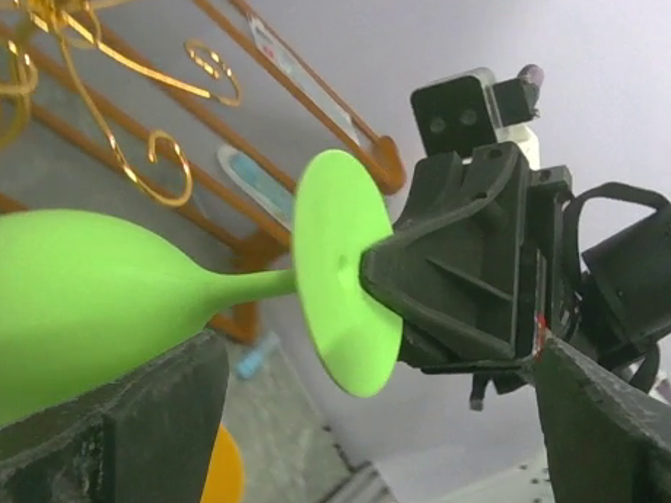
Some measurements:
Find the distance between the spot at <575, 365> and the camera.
11.0cm
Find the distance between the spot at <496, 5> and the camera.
82.7cm
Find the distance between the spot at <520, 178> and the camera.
27.3cm
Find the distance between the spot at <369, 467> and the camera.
94.2cm
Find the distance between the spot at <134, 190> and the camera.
87.3cm
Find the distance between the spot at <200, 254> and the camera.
90.5cm
